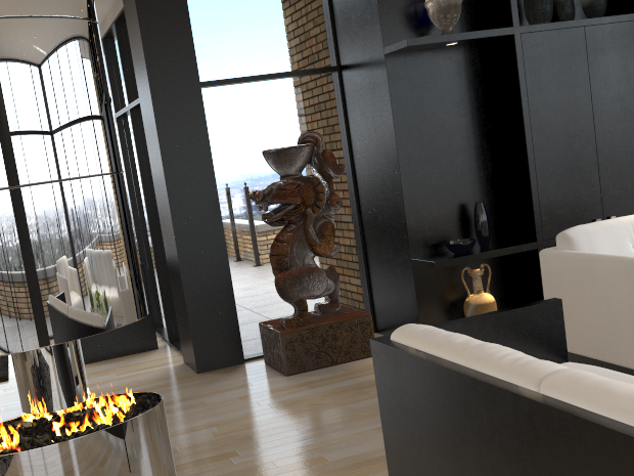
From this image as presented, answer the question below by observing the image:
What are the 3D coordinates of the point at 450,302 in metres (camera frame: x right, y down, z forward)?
(0.93, 0.45, 6.28)

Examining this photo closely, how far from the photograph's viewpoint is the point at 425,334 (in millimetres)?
3058

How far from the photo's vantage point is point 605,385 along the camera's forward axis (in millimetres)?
2188

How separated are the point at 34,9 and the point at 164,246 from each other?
13.9 ft

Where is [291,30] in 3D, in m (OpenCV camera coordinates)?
(-0.19, -1.52, 6.71)

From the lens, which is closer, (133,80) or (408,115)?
(408,115)

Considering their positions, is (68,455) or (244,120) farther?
(244,120)

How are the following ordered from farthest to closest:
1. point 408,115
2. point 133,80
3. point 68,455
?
1. point 133,80
2. point 408,115
3. point 68,455

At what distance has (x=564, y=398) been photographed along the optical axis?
2.27m

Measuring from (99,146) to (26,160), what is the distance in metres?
0.32

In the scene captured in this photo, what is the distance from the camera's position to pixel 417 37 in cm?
611

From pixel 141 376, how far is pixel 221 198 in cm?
145

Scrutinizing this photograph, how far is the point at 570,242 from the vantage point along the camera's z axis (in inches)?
189

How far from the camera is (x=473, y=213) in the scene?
6.20 m

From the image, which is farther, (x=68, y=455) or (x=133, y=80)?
(x=133, y=80)

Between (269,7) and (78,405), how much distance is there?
3967 mm

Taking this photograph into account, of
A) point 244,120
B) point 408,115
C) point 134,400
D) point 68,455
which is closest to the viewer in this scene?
point 68,455

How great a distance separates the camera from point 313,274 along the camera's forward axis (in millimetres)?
6120

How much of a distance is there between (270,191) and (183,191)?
2.23ft

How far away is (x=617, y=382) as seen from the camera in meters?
2.20

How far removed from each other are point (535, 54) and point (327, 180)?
5.26ft

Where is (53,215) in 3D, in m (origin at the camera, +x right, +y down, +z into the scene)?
(-0.97, -0.08, 3.31)

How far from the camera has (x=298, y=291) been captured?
19.9 feet
